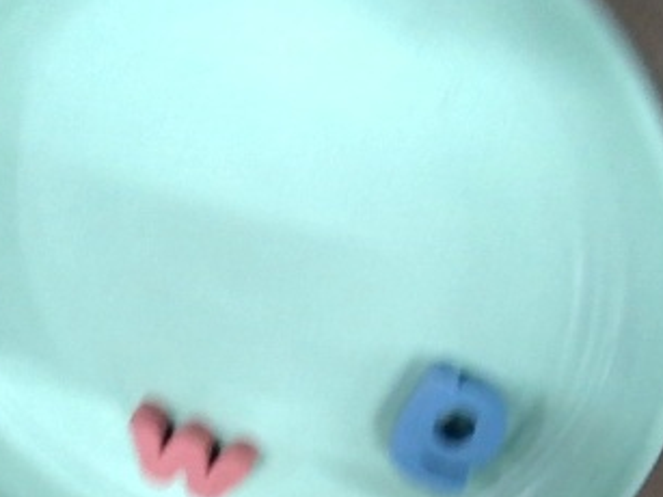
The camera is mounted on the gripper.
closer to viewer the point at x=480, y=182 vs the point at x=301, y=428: point at x=480, y=182
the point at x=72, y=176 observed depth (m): 0.202
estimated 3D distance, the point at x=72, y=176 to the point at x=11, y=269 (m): 0.034
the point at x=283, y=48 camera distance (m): 0.178
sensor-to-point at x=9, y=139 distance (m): 0.200
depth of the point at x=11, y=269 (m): 0.216
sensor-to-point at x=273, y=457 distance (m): 0.224
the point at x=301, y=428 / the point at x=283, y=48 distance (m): 0.097
